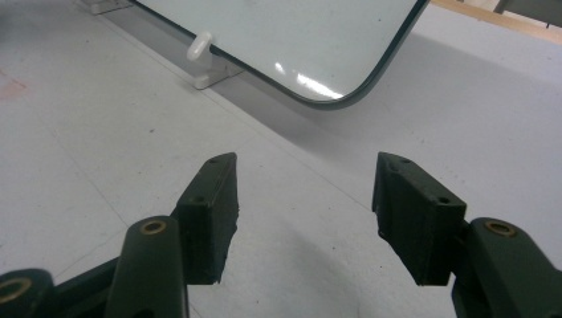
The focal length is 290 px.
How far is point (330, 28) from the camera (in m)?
0.17
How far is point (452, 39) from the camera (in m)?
0.29
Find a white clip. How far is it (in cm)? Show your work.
Position in the image: (222, 69)
Edges: (190, 46), (220, 80)
Size in the image = √((220 − 190)² + (80 − 46)²) = 45 px
Actual size ≈ 3.3 cm
Distance from the camera = focal length × actual size / size in the image = 290 × 3.3 / 45 = 21.3 cm
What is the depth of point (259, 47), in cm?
18.3
